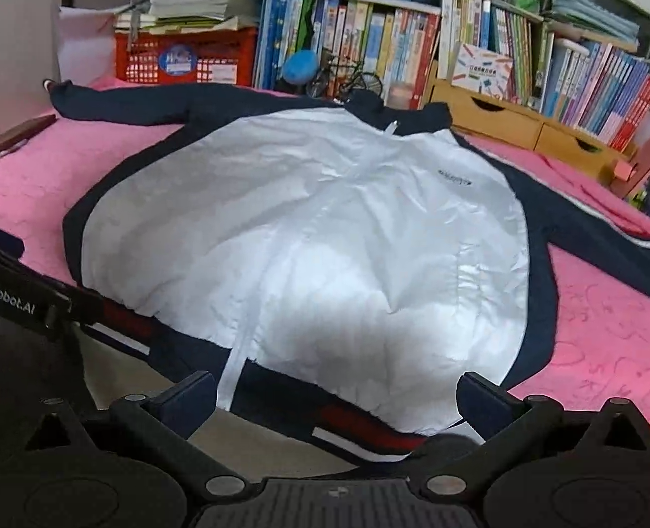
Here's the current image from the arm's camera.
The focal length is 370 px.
Along the viewing direction, how far away is the point at (x=187, y=326)? (Unit: cm) Answer in a sentence. Answer: Along the camera's viewing axis, the point at (x=187, y=326) is 27.5 cm out.
I need to know: is the point at (x=180, y=287) nearer the camera than the point at (x=433, y=98) is? (yes/no) Answer: yes
Does the point at (x=24, y=160) lie farther from the camera than the point at (x=400, y=111)? (yes/no) Answer: no
Report the depth difference of the point at (x=634, y=108) with respect to the point at (x=326, y=321). (Unit: cm) Answer in a sentence. Answer: The extra depth of the point at (x=634, y=108) over the point at (x=326, y=321) is 32.1 cm.
Q: distance between the point at (x=400, y=111) and the point at (x=24, y=160)? (Unit: cm) Answer in a sentence. Answer: A string stretched from the point at (x=400, y=111) to the point at (x=24, y=160) would measure 62.6 cm.
The point at (x=180, y=287) to the point at (x=187, y=326), how far? (Unit: cm) Answer in a sentence. Answer: The 3D distance between the point at (x=180, y=287) and the point at (x=187, y=326) comes to 3.1 cm.
